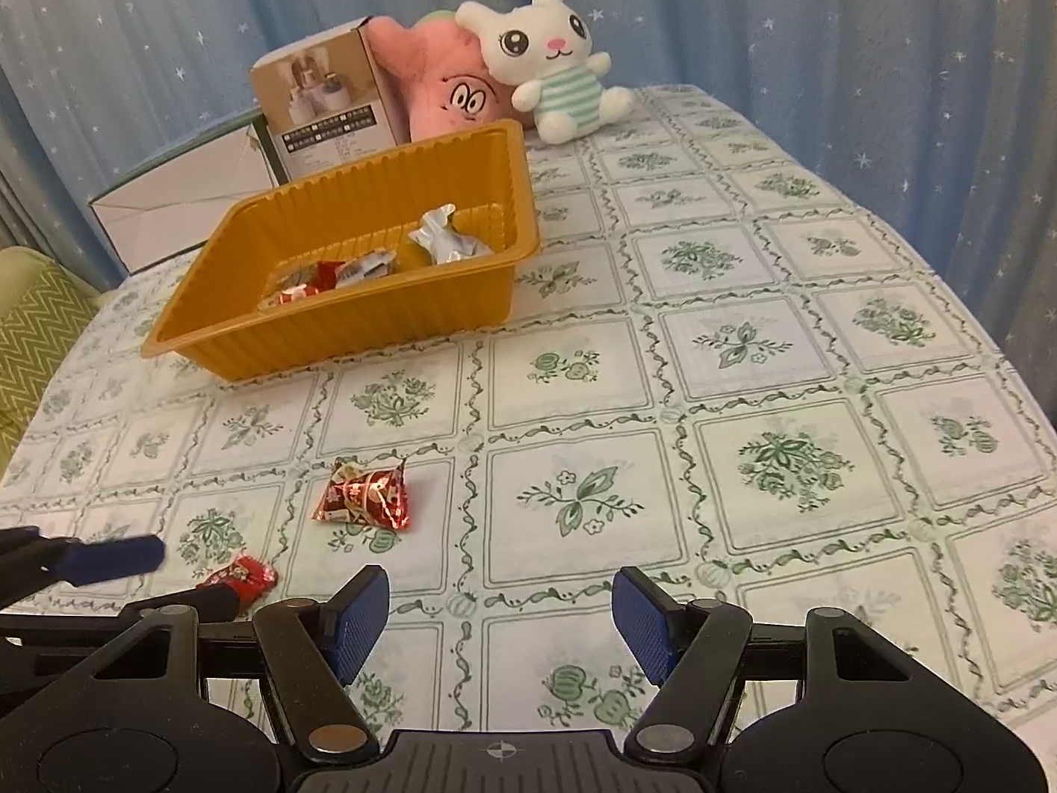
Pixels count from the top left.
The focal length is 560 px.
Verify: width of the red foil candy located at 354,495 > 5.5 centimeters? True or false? False.
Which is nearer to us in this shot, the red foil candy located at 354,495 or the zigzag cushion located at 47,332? The red foil candy.
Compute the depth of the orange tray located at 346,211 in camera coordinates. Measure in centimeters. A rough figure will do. 44 centimeters.
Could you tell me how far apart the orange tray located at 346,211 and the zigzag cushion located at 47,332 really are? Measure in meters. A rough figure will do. 1.04 meters.
